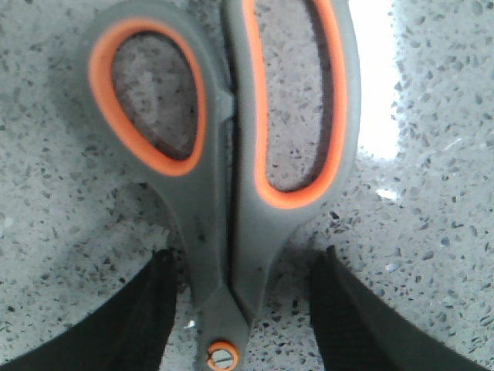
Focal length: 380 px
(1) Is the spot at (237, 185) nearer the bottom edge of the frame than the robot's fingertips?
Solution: no
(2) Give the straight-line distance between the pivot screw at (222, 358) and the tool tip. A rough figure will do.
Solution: 3 centimetres
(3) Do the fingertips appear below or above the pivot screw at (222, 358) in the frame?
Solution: above
